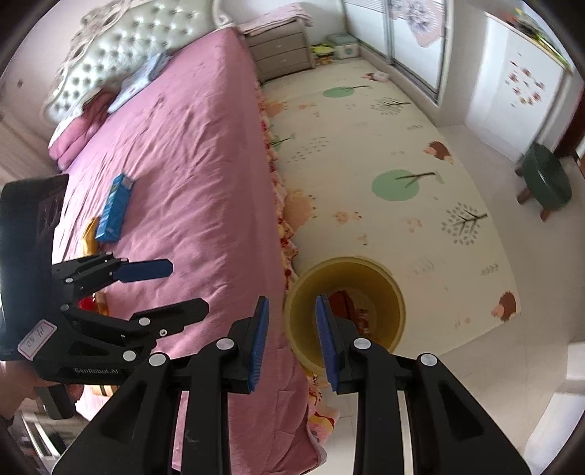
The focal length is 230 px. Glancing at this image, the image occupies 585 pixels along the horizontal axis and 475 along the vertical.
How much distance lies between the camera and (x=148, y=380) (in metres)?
0.053

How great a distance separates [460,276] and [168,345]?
87.8cm

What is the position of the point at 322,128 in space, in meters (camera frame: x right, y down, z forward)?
(0.161, -0.595, 1.022)

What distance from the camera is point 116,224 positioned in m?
0.402

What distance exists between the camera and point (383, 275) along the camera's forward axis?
48.0cm

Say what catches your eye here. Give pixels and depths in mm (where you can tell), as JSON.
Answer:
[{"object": "grey nightstand", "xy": [282, 55], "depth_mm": 1155}, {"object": "pink bed", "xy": [183, 164], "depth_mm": 419}, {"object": "yellow wrapper", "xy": [88, 236]}, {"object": "blue box", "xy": [115, 208], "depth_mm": 402}, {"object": "tufted headboard", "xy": [121, 55]}]

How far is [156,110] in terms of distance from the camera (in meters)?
0.620

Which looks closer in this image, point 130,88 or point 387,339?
point 387,339

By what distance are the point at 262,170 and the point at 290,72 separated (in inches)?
51.55

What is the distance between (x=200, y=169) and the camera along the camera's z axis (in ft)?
1.307

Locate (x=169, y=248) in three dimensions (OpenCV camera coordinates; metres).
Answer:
(-0.207, 0.005, 0.345)

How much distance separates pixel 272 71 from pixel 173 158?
1.366 metres

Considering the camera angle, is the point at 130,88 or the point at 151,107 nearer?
the point at 151,107

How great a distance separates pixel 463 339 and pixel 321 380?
1.744 ft

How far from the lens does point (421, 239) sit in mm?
727

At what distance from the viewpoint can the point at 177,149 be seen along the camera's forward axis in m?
0.448

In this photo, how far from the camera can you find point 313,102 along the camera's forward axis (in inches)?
44.04

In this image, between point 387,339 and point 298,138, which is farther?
point 298,138
